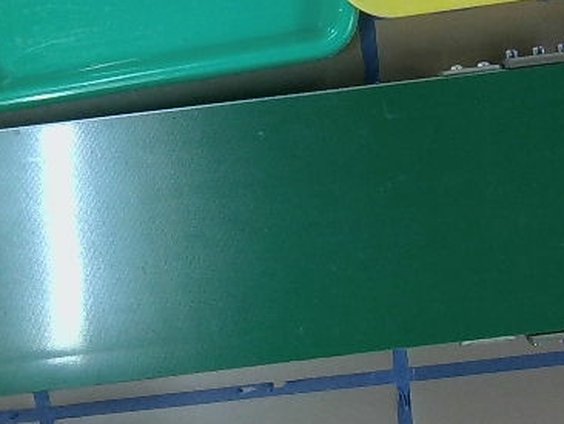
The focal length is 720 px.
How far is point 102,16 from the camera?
462 mm

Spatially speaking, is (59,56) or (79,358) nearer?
(79,358)

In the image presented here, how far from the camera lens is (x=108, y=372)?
1.392ft

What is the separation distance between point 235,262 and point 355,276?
0.222 feet

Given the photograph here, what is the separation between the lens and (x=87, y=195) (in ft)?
1.35

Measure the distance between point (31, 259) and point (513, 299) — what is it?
0.27 meters

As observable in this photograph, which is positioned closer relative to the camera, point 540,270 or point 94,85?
point 540,270

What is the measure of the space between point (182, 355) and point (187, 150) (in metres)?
0.12

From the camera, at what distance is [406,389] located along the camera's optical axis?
47.7 centimetres

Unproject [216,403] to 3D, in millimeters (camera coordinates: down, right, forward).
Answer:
(130, -44, 493)

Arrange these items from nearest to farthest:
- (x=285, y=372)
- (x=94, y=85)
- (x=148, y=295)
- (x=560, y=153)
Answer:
(x=560, y=153), (x=148, y=295), (x=94, y=85), (x=285, y=372)

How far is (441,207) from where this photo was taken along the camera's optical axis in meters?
0.39

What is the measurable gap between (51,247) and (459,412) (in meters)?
0.28

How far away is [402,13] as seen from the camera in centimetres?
41.6

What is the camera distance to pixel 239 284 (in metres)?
0.41

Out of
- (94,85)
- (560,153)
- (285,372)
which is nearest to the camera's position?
(560,153)

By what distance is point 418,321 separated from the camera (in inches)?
15.72

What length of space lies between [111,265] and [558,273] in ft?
0.82

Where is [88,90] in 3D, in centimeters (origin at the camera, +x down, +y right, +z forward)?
(-7.3, -11.5, 44.6)

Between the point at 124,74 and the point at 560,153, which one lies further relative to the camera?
the point at 124,74

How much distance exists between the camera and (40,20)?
46.7 centimetres

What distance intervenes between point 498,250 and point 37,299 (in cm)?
26.1

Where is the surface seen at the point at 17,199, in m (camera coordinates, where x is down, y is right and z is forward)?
(-0.007, -0.145, 0.417)
